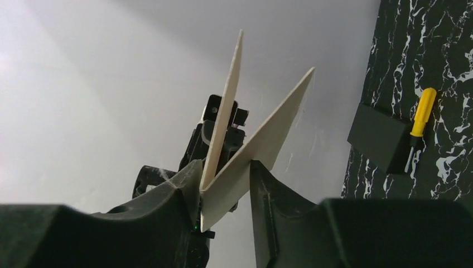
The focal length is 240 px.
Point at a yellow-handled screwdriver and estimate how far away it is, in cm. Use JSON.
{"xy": [429, 93], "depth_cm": 39.7}
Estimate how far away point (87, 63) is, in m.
0.59
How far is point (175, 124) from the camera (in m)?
0.63
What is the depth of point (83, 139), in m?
0.62
